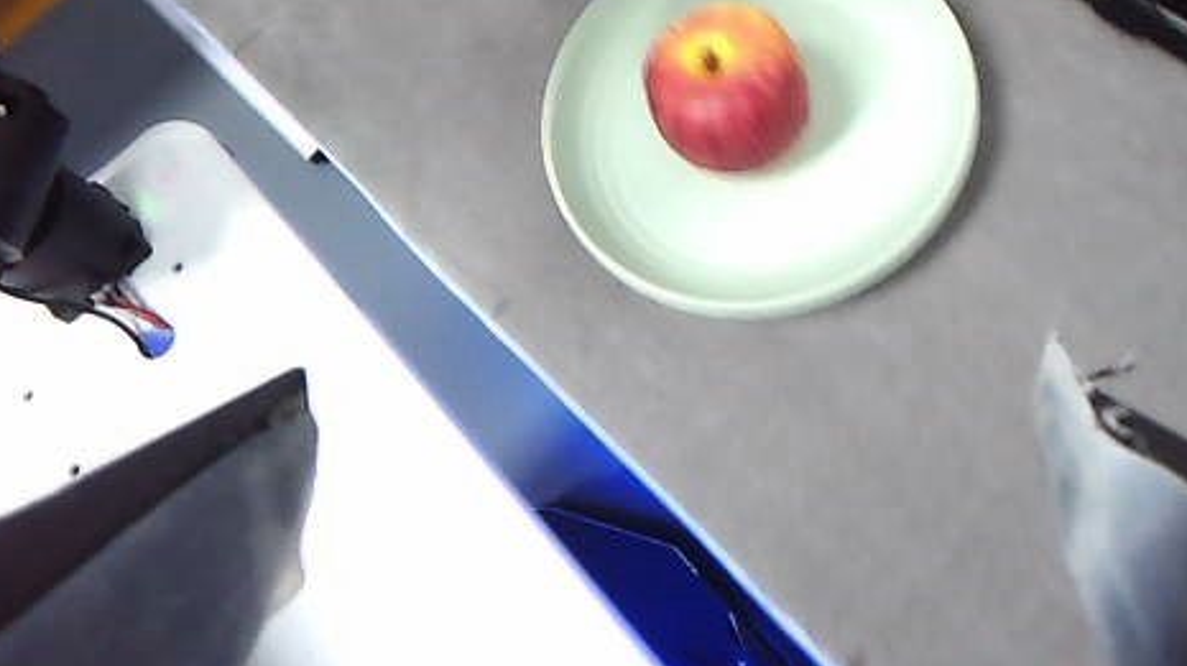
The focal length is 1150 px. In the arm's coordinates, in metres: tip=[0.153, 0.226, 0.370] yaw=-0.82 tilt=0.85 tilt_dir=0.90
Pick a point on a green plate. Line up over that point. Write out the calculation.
Green plate: pixel (795, 233)
Where the gripper would land: (829, 649)
Gap right in the picture ≈ -0.007 m
Gap up in the picture ≈ 0.174 m
Picture right, in the arm's axes = (cos(yaw), sin(yaw)) = (cos(-0.82), sin(-0.82)) = (0.682, -0.731)
Picture up, in the arm's axes = (-sin(yaw), cos(yaw)) = (0.731, 0.682)
Move = gap right × picture right + gap up × picture up = -0.007 × (0.682, -0.731) + 0.174 × (0.731, 0.682) = (0.122, 0.124) m
Target = tip + move = (0.153, 0.226) + (0.122, 0.124) = (0.275, 0.350) m
Length of the move = √(0.122² + 0.124²) = 0.174 m
Lined up before moving (within 0.02 m)? 0.174 ≥ 0.02, so no
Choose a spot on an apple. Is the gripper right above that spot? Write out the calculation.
Apple: pixel (726, 80)
Where the gripper would land: (829, 649)
Gap right in the picture ≈ -0.029 m
Gap up in the picture ≈ 0.216 m
Picture right, in the arm's axes = (cos(yaw), sin(yaw)) = (cos(-0.82), sin(-0.82)) = (0.682, -0.731)
Picture up, in the arm's axes = (-sin(yaw), cos(yaw)) = (0.731, 0.682)
Move = gap right × picture right + gap up × picture up = -0.029 × (0.682, -0.731) + 0.216 × (0.731, 0.682) = (0.138, 0.169) m
Target = tip + move = (0.153, 0.226) + (0.138, 0.169) = (0.291, 0.395) m
Length of the move = √(0.138² + 0.169²) = 0.218 m
Lined up (within 0.02 m)? 0.218 ≥ 0.02, so no
